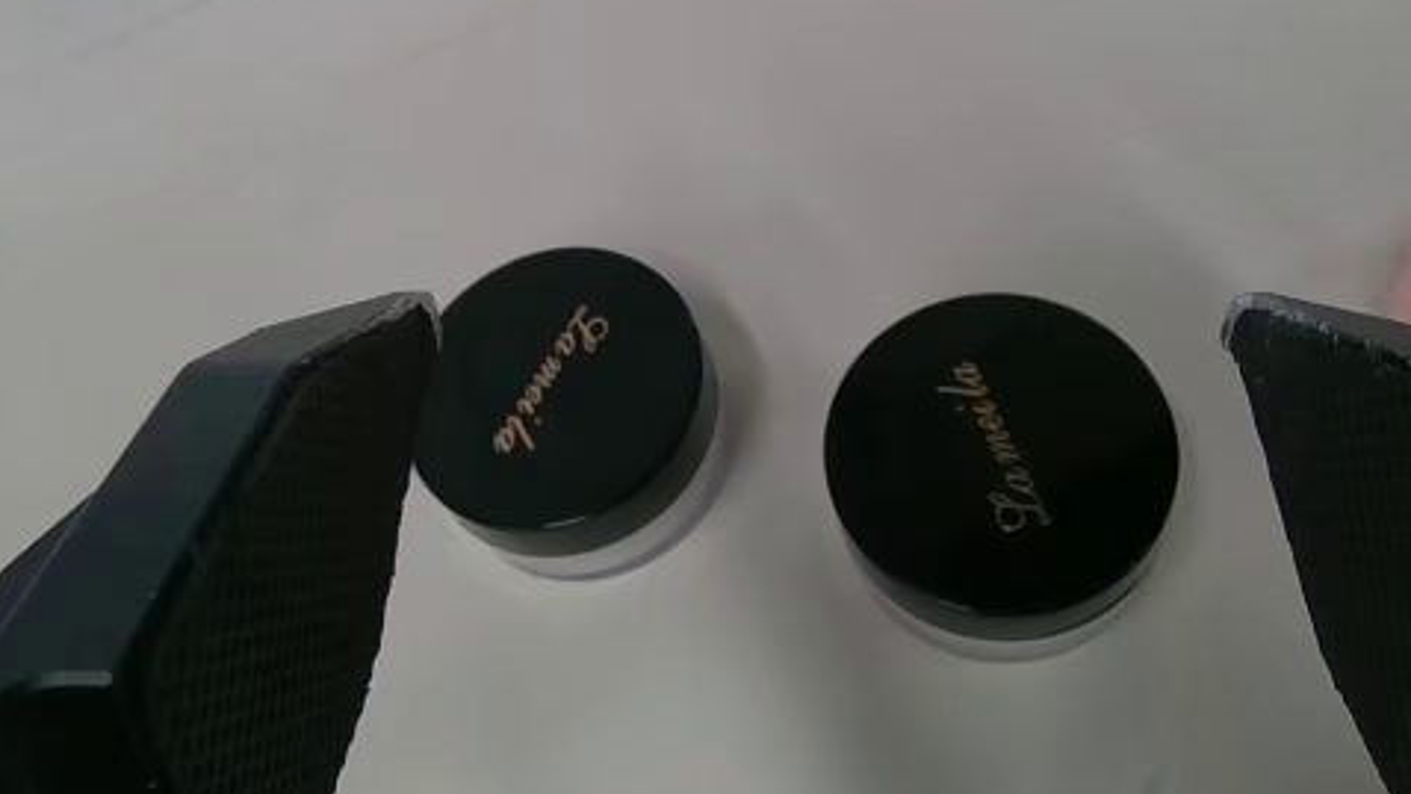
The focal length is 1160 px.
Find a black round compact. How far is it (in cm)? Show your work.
Pixel: (999, 435)
Endpoints: (873, 342), (1126, 594)
Size in pixels = √((1126 - 873)² + (594 - 342)²) = 357 px
True size ≈ 5.1 cm
Depth = focal length · true size / size in pixels = 1160 · 5.1 / 357 = 16.6 cm
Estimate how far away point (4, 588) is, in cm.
5.9
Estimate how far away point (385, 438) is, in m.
0.087
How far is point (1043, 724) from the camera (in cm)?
16.8
